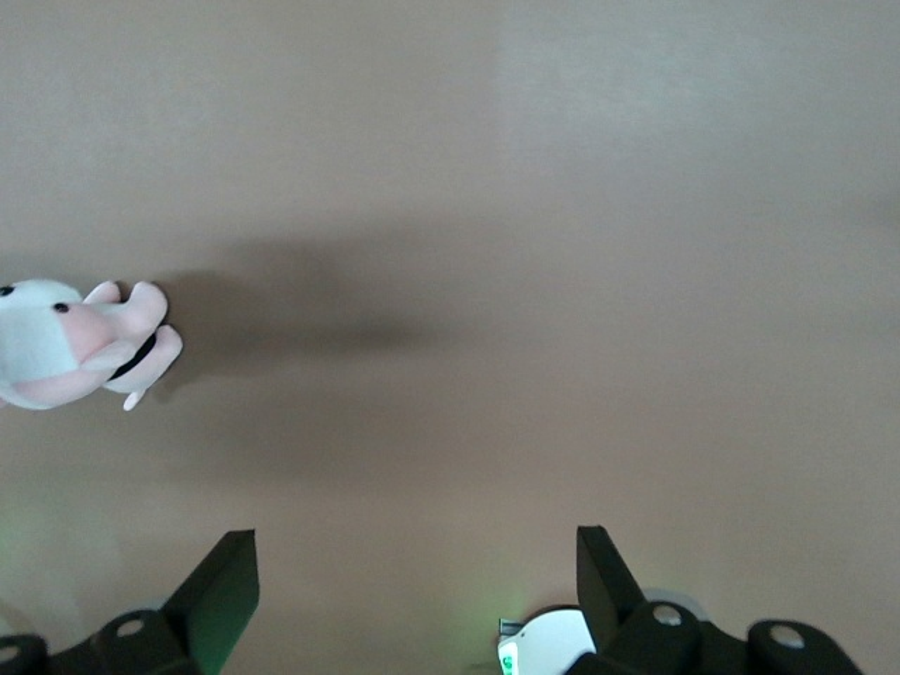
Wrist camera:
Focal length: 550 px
> Estimate the gripper-frame move that brings the fingertips to the puppy at column 79, row 345.
left 0.316 meters, up 0.019 meters, forward 0.318 meters
